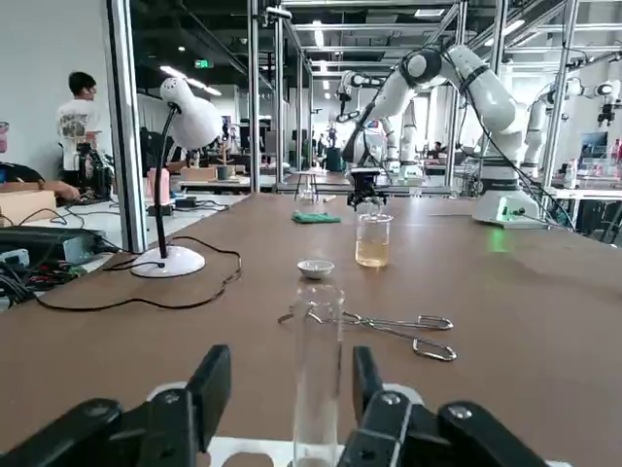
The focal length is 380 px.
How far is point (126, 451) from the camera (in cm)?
9.4
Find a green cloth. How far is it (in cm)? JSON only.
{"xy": [318, 218], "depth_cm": 125.9}
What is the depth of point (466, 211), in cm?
149.7
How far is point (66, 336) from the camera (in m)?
0.468
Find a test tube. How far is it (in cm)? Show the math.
Pixel: (318, 310)
Edge pixels: (295, 375), (339, 375)
Size in the image = 339 − 295 = 44 px
Real size ≈ 1.7 cm
Distance from the camera = focal length × real size / size in the image = 380 × 1.7 / 44 = 14.7 cm
